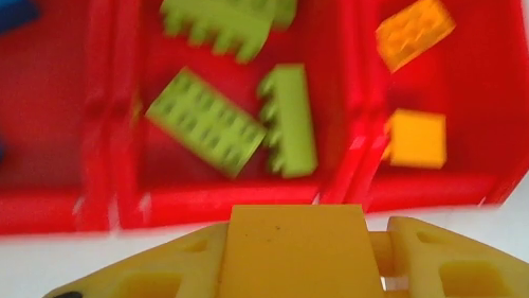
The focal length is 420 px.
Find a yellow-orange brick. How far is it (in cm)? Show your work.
Location: (294, 292)
Opposite edges: (221, 275), (379, 275)
Apparent size = 379 − 221 = 158 px
Real size ≈ 2.6 cm
Depth = focal length × real size ÷ apparent size = 420 × 2.6 ÷ 158 = 6.9 cm
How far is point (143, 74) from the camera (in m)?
0.255
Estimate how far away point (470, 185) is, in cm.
26.4
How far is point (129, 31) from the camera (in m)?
0.187
